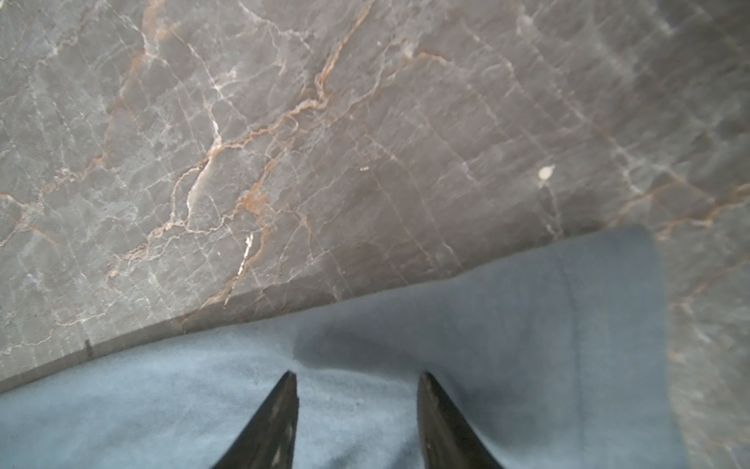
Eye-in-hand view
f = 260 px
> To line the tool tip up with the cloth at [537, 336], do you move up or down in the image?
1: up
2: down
1: up
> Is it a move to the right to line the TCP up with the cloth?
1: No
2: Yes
2: Yes
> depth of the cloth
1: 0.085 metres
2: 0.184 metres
1: 0.085 metres
